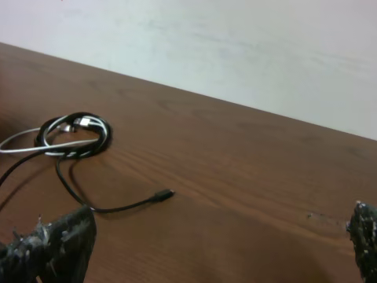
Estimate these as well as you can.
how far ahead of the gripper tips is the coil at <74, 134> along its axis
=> 32.3 centimeters
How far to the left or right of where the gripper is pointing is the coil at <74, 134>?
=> 24.5 centimeters left
